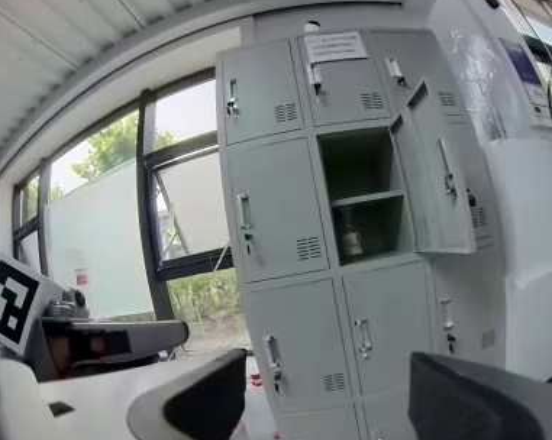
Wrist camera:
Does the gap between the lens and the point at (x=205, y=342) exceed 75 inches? Nope
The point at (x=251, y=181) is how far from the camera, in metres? About 0.702 metres.
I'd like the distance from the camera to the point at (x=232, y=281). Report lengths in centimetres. The camera is 146.7 centimetres from the point at (x=232, y=281).
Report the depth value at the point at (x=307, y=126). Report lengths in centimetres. I'd say 68.8 centimetres.
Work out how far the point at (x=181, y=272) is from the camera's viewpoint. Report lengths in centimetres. Looks like 149.8 centimetres.
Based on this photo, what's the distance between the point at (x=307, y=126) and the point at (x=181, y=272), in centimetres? That's roughly 129.5 centimetres.
